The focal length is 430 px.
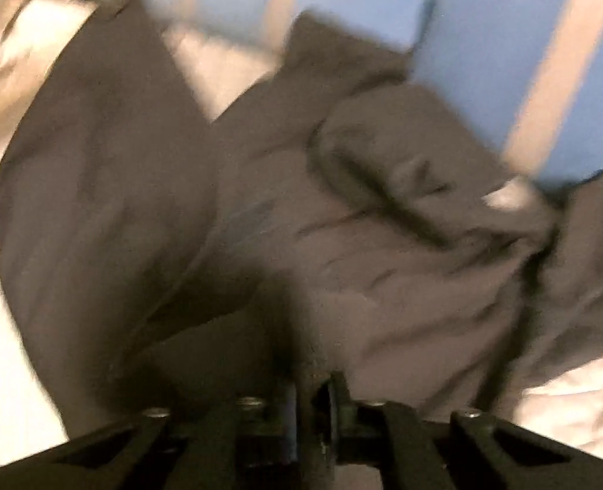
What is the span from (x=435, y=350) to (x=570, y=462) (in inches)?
8.09

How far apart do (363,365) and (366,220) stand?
5.07 inches

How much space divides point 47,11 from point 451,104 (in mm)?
689

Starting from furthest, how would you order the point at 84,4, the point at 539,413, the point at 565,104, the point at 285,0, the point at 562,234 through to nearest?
the point at 84,4, the point at 285,0, the point at 565,104, the point at 562,234, the point at 539,413

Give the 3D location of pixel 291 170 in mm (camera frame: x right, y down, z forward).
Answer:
(-8, -62, 359)

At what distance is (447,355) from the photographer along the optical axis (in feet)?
0.843

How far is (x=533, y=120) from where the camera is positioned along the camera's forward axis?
375 mm

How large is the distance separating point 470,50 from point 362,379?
1.170ft

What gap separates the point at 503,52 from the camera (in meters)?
0.377

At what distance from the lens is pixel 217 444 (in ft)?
0.245

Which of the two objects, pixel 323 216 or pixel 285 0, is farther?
pixel 285 0

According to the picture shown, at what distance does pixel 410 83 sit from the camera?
394mm

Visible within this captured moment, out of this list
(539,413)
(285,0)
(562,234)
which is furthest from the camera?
(285,0)

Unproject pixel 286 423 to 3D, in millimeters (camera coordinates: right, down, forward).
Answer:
(-4, 40, 93)

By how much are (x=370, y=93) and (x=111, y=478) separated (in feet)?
1.249

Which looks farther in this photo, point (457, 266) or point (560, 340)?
point (457, 266)

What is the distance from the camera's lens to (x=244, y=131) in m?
0.411

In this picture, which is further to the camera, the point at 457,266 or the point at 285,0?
the point at 285,0

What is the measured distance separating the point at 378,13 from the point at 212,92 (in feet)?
0.740

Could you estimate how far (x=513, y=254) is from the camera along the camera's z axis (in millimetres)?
298

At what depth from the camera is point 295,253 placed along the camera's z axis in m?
0.308

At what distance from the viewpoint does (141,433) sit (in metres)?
0.075

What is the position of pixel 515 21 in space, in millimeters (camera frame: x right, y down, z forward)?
(211, -228, 358)
